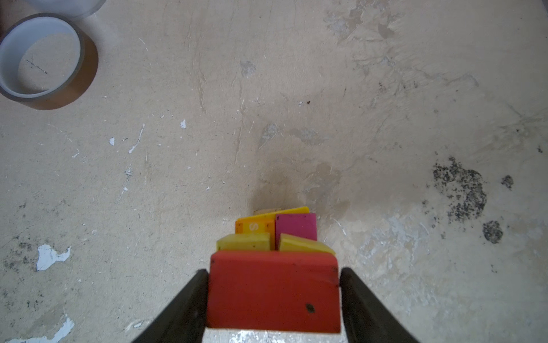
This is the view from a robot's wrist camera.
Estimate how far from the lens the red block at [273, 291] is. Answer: 80 mm
